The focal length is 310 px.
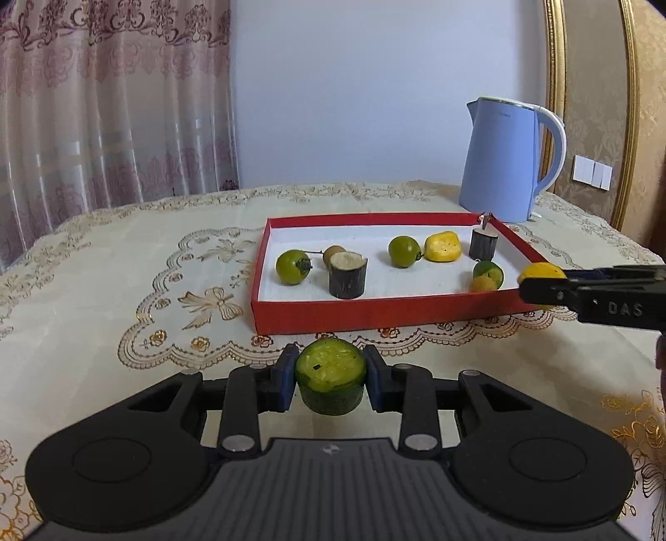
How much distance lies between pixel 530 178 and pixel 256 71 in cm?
112.7

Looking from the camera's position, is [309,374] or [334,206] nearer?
[309,374]

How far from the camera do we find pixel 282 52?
3.318ft

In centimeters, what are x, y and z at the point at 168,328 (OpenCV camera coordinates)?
(-14.6, 4.7, 25.1)

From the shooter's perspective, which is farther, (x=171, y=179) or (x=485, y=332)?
(x=171, y=179)

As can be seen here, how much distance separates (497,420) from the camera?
0.063 metres

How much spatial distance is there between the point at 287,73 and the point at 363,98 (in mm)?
324

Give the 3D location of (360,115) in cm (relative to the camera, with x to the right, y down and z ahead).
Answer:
(11.5, -63.1, 110.3)

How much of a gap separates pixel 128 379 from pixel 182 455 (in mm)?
195

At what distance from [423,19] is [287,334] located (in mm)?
1211

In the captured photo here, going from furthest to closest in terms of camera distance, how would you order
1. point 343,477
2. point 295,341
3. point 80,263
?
point 80,263 → point 295,341 → point 343,477

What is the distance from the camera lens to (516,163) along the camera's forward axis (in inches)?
18.22

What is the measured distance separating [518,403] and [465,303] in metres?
0.187

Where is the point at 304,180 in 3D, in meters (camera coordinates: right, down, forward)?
(-0.112, -0.408, 1.278)

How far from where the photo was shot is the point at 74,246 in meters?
0.407

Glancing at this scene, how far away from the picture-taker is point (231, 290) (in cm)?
30.5

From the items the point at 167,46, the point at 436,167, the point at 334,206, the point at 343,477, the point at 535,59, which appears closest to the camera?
the point at 343,477

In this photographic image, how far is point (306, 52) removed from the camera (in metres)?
0.999

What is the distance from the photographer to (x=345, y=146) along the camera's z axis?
1178mm

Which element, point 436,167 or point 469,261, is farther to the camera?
point 436,167

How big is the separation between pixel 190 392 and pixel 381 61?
4.098 ft

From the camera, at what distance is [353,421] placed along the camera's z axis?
0.180 metres

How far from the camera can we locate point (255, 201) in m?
0.546
